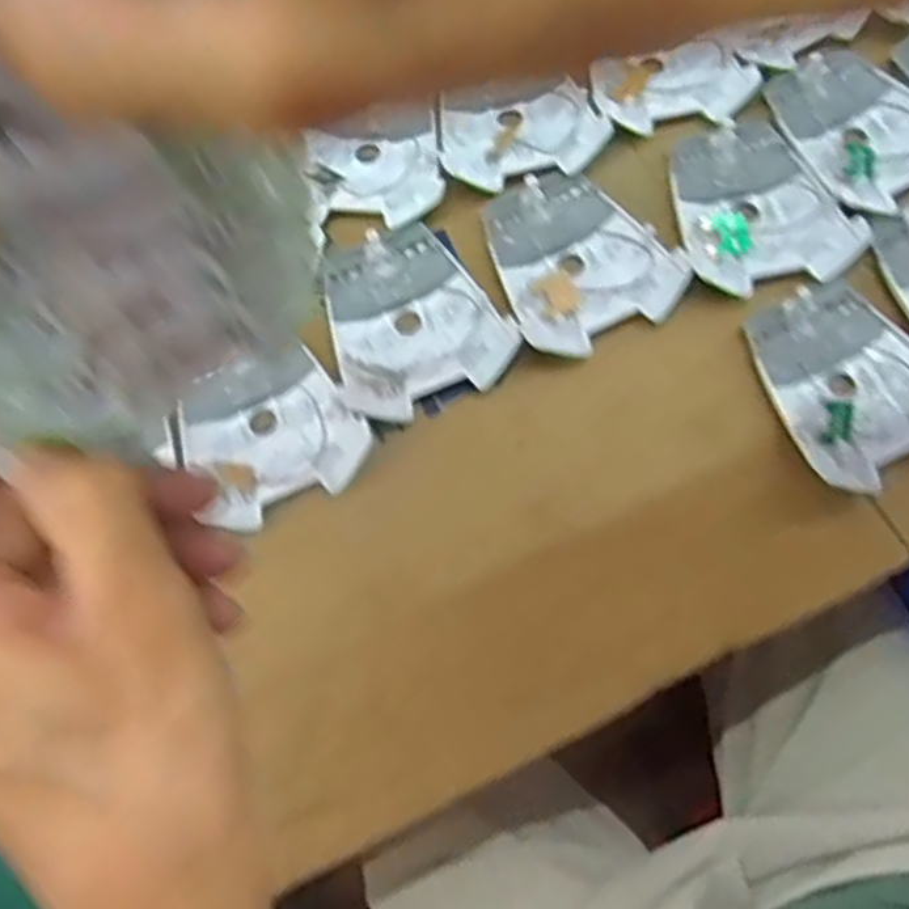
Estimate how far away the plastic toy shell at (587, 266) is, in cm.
54.8
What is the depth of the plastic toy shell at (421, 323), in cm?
53.3
